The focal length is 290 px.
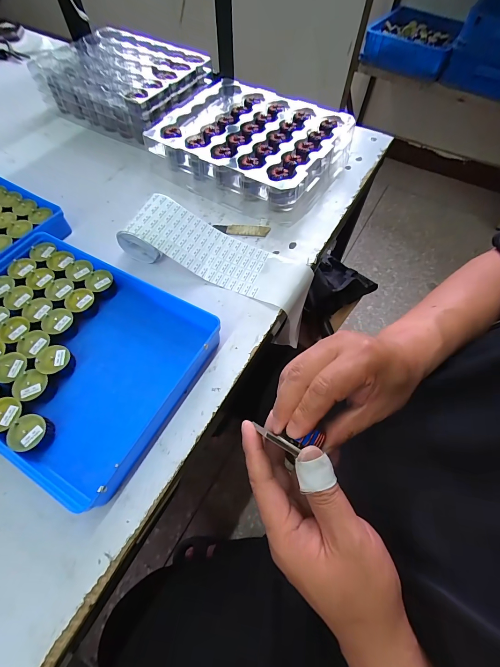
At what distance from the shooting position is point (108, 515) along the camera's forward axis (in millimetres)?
282

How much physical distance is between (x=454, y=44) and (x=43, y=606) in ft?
5.989

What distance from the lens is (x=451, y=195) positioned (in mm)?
1673

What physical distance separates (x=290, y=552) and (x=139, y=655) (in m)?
0.350

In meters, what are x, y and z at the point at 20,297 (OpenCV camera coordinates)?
(-0.294, -0.046, 0.373)

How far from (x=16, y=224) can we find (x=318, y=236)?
46.3 centimetres

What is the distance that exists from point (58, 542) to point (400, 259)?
62.18 inches

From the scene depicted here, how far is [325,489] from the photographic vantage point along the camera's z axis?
0.198 metres

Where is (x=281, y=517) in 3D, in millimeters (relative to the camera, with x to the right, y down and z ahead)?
(22, 129, 204)

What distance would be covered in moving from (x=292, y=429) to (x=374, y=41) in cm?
159.1

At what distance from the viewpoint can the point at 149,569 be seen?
84.1 cm

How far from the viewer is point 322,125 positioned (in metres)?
0.526

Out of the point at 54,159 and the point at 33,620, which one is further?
the point at 54,159

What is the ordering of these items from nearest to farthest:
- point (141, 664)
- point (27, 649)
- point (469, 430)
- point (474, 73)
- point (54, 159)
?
1. point (469, 430)
2. point (27, 649)
3. point (141, 664)
4. point (54, 159)
5. point (474, 73)

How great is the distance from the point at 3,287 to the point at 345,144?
596mm

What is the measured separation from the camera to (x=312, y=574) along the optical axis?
183mm

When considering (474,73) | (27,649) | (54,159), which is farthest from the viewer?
(474,73)

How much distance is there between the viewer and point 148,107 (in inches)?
21.76

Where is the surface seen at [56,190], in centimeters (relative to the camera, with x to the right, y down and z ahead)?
(-34.4, -25.4, 51.7)

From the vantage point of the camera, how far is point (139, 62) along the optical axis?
2.044 ft

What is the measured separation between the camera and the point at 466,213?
158.6 centimetres

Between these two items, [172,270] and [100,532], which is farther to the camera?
[172,270]

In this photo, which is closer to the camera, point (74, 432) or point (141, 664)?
point (74, 432)
